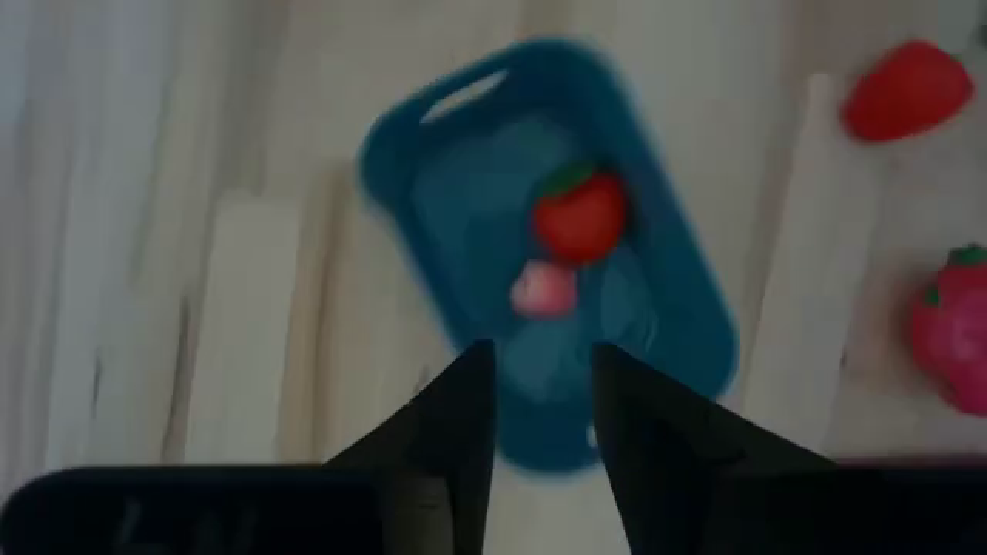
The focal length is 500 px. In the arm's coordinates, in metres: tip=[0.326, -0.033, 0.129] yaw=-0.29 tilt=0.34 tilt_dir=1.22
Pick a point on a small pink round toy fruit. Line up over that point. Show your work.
Small pink round toy fruit: pixel (543, 292)
Where the gripper would land: (513, 319)
Error right in the image: about 0.013 m
Error up in the image: about 0.013 m
Image right, in the arm's axes = (cos(yaw), sin(yaw)) = (cos(-0.29), sin(-0.29)) = (0.958, -0.286)
Image up, in the arm's axes = (-sin(yaw), cos(yaw)) = (0.286, 0.958)
Move = error right * image right + error up * image up = 0.013 * (0.958, -0.286) + 0.013 * (0.286, 0.958) = (0.016, 0.009) m
Target = tip + move = (0.326, -0.033) + (0.016, 0.009) = (0.342, -0.024) m
Distance to move = sqrt(0.016^2 + 0.009^2) = 0.018 m
Lined up already (within 0.02 m)? 0.018 < 0.02, so yes
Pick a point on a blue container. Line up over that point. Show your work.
Blue container: pixel (457, 164)
Where the gripper would land: (513, 319)
Error right in the image: about -0.026 m
Error up in the image: about 0.074 m
Image right, in the arm's axes = (cos(yaw), sin(yaw)) = (cos(-0.29), sin(-0.29)) = (0.958, -0.286)
Image up, in the arm's axes = (-sin(yaw), cos(yaw)) = (0.286, 0.958)
Move = error right * image right + error up * image up = -0.026 * (0.958, -0.286) + 0.074 * (0.286, 0.958) = (-0.004, 0.078) m
Target = tip + move = (0.326, -0.033) + (-0.004, 0.078) = (0.322, 0.045) m
Distance to move = sqrt((-0.004)^2 + 0.078^2) = 0.078 m
Lined up already (within 0.02 m)? 0.078 >= 0.02, so no
